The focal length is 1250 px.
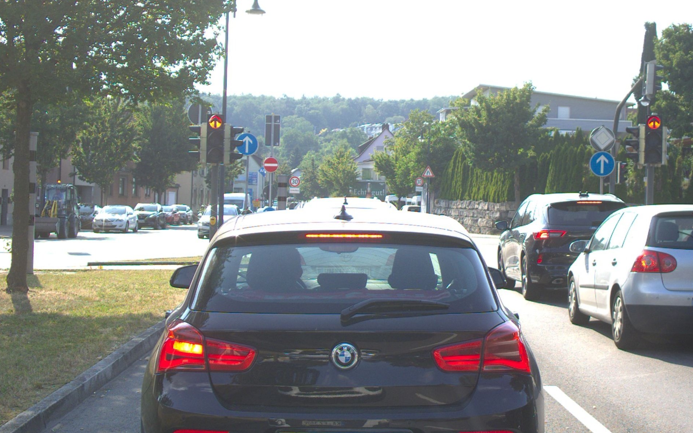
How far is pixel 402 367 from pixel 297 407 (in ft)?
1.45

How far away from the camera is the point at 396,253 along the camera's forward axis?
5239mm

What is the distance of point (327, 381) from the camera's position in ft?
16.1

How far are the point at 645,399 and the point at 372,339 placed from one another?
530 centimetres

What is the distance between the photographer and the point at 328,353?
4.88 metres

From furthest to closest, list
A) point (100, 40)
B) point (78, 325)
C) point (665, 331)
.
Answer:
point (100, 40) > point (78, 325) > point (665, 331)

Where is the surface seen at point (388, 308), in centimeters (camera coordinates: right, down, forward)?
(18, 38, 522)

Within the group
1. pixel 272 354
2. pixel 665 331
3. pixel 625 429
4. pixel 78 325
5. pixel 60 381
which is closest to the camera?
pixel 272 354

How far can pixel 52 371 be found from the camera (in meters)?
9.77

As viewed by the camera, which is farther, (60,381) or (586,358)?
(586,358)

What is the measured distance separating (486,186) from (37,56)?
57.2m

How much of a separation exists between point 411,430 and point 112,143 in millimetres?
72734

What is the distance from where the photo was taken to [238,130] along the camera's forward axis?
94.9ft

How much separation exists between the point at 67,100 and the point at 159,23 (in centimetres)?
173

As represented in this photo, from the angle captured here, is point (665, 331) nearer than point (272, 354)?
No

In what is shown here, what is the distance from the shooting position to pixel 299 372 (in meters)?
4.90

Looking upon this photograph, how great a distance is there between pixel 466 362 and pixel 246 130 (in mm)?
24245

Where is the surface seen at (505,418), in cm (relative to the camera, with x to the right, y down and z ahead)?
(61, 78, 483)

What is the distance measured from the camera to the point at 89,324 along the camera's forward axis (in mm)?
13724

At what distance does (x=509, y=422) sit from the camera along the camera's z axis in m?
4.87

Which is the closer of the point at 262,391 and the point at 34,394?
the point at 262,391

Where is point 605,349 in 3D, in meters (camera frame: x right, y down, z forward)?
(2.66, 1.36, 12.86)

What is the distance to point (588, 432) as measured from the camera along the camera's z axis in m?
8.18
